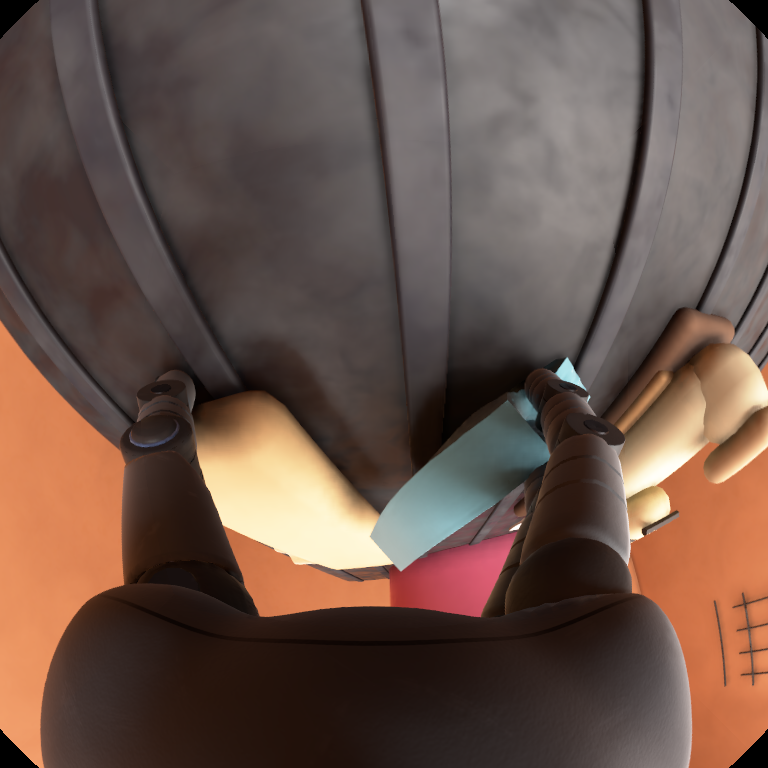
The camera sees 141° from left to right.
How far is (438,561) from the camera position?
1.828 ft

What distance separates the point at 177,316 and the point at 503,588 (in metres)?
0.152

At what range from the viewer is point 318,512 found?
19.4 centimetres

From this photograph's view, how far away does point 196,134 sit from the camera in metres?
0.064

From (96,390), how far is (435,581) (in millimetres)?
628

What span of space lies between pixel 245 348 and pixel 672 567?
235.4 centimetres

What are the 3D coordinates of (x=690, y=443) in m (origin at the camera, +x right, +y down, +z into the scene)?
(0.213, 0.041, 0.139)

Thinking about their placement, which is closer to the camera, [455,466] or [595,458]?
[595,458]

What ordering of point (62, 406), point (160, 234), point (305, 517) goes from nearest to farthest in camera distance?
point (160, 234) → point (305, 517) → point (62, 406)

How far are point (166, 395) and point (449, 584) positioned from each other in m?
0.601

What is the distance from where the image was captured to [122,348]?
12.3cm

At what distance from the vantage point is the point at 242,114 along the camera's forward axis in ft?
0.206

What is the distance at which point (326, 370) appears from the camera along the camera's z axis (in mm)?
152

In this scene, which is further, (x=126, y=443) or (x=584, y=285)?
(x=584, y=285)

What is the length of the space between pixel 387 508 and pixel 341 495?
47mm

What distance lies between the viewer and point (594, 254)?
0.360 feet

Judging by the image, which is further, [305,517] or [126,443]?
[305,517]

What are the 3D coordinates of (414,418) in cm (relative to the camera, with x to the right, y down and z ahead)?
(1.8, 2.0, 17.9)

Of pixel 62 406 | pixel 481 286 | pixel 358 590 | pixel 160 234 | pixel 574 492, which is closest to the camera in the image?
pixel 574 492

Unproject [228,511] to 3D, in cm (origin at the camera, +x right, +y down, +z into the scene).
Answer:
(-11.0, 9.0, 18.8)

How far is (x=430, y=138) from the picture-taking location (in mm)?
72

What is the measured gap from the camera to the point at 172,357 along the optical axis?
133 mm
